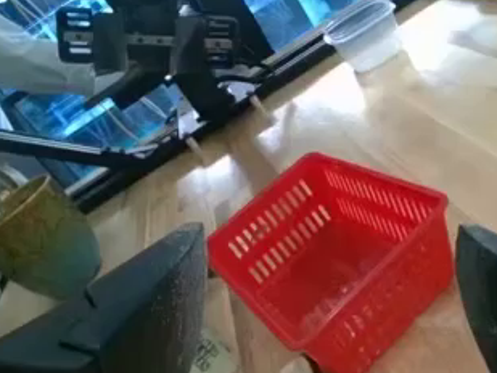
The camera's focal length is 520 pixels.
The real width of the basket at 332,254 is roughly 0.11 m.
The distance from the camera to the brown mug at 31,235 comes out to 0.51 m.
The distance separating the basket at 332,254 and the brown mug at 31,235 is roughly 0.32 m.
The camera is separated from the basket at 332,254 by 0.37 m.
